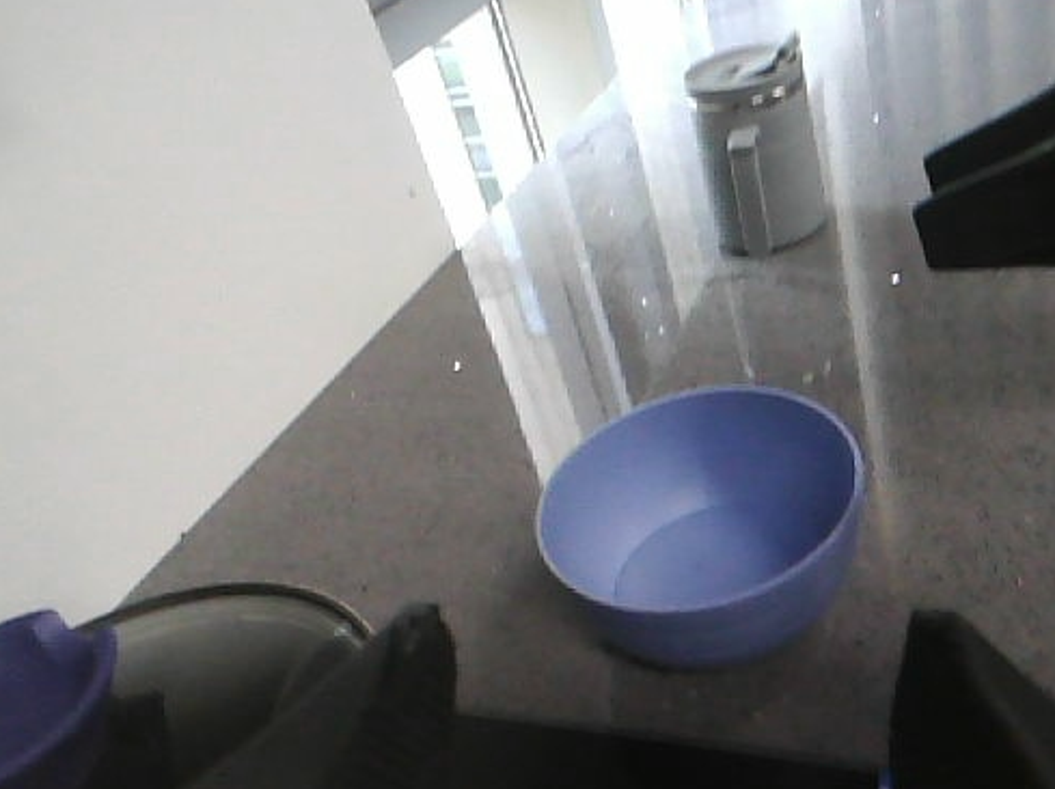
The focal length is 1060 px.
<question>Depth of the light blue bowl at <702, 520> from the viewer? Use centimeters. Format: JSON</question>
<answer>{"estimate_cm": 52.8}</answer>
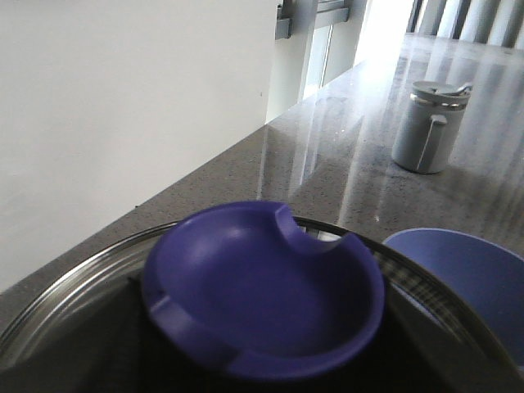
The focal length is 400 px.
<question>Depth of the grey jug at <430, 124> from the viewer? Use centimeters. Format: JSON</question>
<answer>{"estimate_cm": 58.5}</answer>
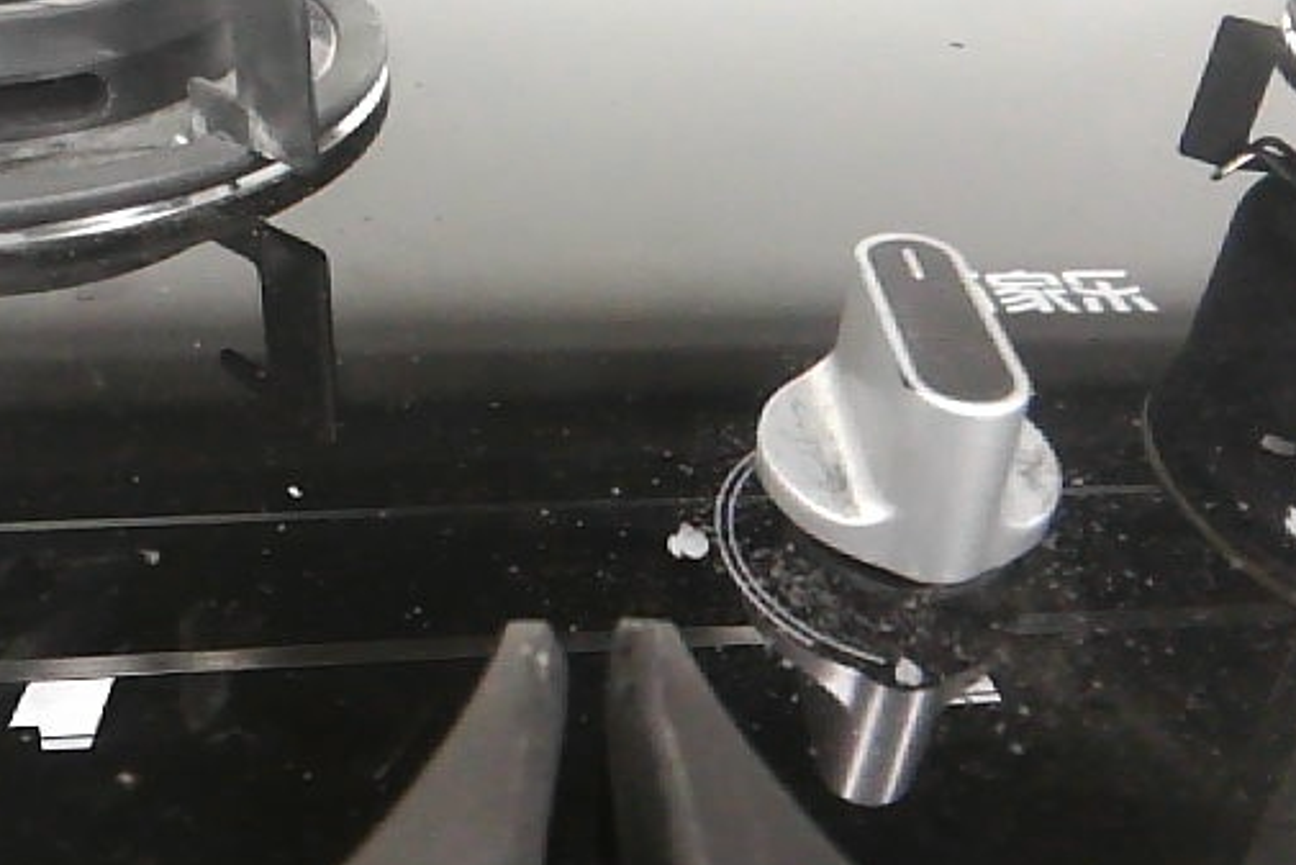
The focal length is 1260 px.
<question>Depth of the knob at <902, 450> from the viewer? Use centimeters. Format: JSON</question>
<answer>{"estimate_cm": 16.5}</answer>
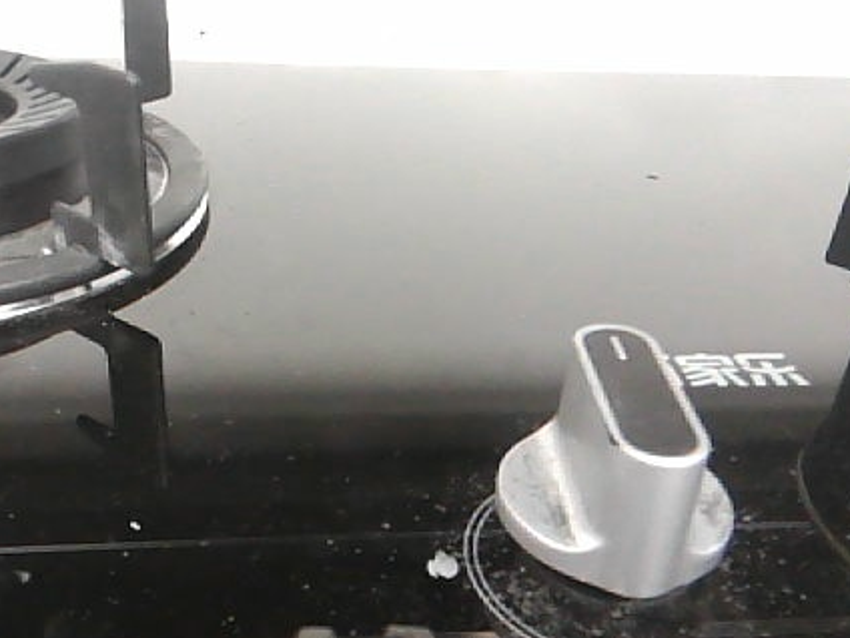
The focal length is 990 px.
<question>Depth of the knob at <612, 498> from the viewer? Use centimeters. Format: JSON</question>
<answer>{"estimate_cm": 16.4}</answer>
